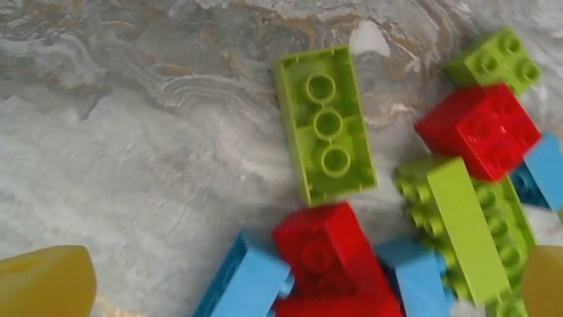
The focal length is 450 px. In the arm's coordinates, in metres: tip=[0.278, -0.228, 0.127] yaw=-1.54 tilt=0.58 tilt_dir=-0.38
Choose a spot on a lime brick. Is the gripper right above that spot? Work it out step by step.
Lime brick: pixel (325, 123)
Going straight down, the gripper lands at: (244, 200)
Error right in the image ≈ 0.033 m
Error up in the image ≈ 0.034 m
Image right, in the arm's axes = (cos(yaw), sin(yaw)) = (cos(-1.54), sin(-1.54)) = (0.031, -1.000)
Image up, in the arm's axes = (-sin(yaw), cos(yaw)) = (1.000, 0.031)
Move = error right · image right + error up · image up = 0.033 · (0.031, -1.000) + 0.034 · (1.000, 0.031) = (0.035, -0.032) m
Goal = tip + move = (0.278, -0.228) + (0.035, -0.032) = (0.313, -0.260) m
Length of the move = √(0.035² + (-0.032)²) = 0.047 m
Lined up (within 0.02 m)? 0.047 ≥ 0.02, so no
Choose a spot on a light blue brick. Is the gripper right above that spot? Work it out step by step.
Light blue brick: pixel (230, 308)
Going straight down, the gripper lands at: (244, 200)
Error right in the image ≈ -0.009 m
Error up in the image ≈ -0.037 m
Image right, in the arm's axes = (cos(yaw), sin(yaw)) = (cos(-1.54), sin(-1.54)) = (0.031, -1.000)
Image up, in the arm's axes = (-sin(yaw), cos(yaw)) = (1.000, 0.031)
Move = error right · image right + error up · image up = -0.009 · (0.031, -1.000) + (-0.037) · (1.000, 0.031) = (-0.037, 0.008) m
Goal = tip + move = (0.278, -0.228) + (-0.037, 0.008) = (0.241, -0.220) m
Length of the move = √((-0.037)² + 0.008²) = 0.038 m
Lined up (within 0.02 m)? 0.038 ≥ 0.02, so no
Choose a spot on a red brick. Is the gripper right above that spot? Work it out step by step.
Red brick: pixel (329, 251)
Going straight down, the gripper lands at: (244, 200)
Error right in the image ≈ 0.031 m
Error up in the image ≈ -0.018 m
Image right, in the arm's axes = (cos(yaw), sin(yaw)) = (cos(-1.54), sin(-1.54)) = (0.031, -1.000)
Image up, in the arm's axes = (-sin(yaw), cos(yaw)) = (1.000, 0.031)
Move = error right · image right + error up · image up = 0.031 · (0.031, -1.000) + (-0.018) · (1.000, 0.031) = (-0.017, -0.032) m
Goal = tip + move = (0.278, -0.228) + (-0.017, -0.032) = (0.261, -0.260) m
Length of the move = √((-0.017)² + (-0.032)²) = 0.036 m
Lined up (within 0.02 m)? 0.036 ≥ 0.02, so no
